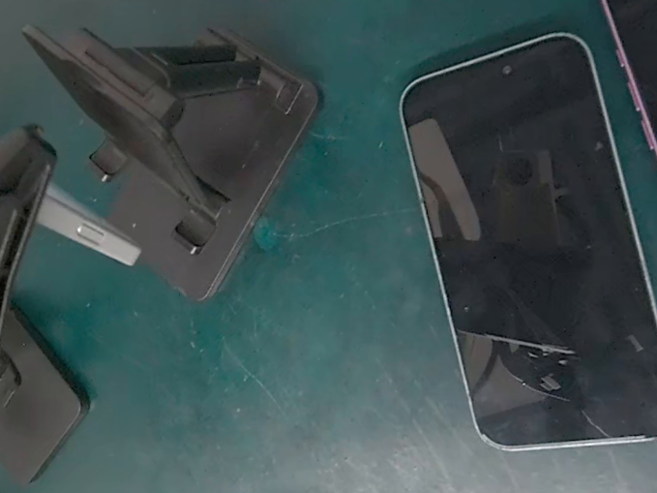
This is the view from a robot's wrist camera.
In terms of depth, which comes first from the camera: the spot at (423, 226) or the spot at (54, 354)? the spot at (423, 226)
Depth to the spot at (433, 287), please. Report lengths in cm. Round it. roughly 30 centimetres
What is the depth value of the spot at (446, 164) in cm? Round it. roughly 29 centimetres
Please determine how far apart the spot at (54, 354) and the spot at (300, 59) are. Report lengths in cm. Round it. roughly 20 centimetres
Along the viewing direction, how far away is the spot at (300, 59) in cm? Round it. roughly 31 centimetres
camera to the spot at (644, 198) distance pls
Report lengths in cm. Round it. roughly 28 centimetres
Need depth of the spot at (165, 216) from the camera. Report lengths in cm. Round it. roughly 32 centimetres
